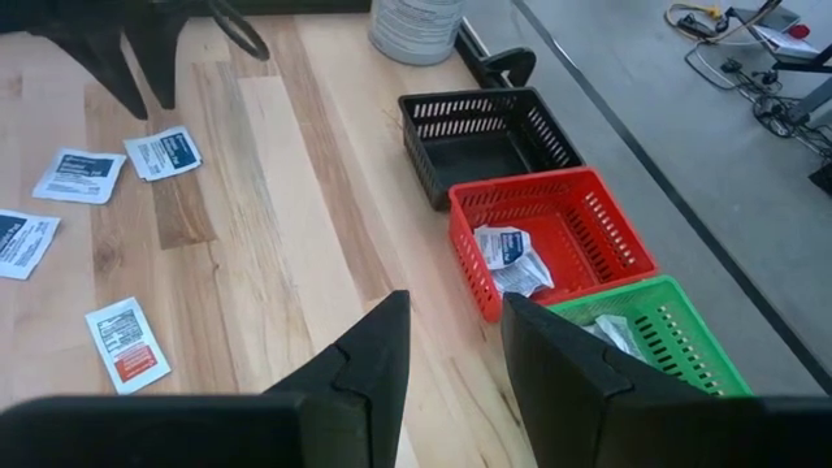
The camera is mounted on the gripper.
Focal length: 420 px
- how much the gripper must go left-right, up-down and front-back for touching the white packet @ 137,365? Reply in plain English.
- I'd say 0.193 m left, 0.120 m down and 0.130 m forward.
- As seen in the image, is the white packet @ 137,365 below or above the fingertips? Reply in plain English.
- The white packet @ 137,365 appears below the fingertips in the image.
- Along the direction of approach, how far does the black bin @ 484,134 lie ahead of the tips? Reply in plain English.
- About 0.374 m, forward only.
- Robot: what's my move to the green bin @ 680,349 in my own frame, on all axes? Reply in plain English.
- 0.201 m right, 0.149 m down and 0.188 m forward.
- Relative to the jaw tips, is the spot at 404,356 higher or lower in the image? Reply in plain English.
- The spot at 404,356 is lower in the image.
